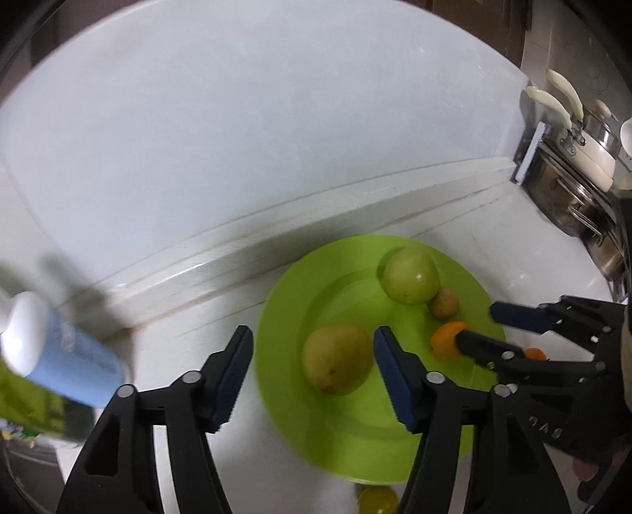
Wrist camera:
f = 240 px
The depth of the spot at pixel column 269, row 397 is 6 inches.
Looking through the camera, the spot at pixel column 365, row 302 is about 8 inches away.
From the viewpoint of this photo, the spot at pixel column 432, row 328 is 8 inches away.
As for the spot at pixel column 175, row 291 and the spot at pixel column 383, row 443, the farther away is the spot at pixel column 175, row 291.
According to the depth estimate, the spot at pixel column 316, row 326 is 8 inches from the camera.
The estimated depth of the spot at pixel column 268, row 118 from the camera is 6 inches.
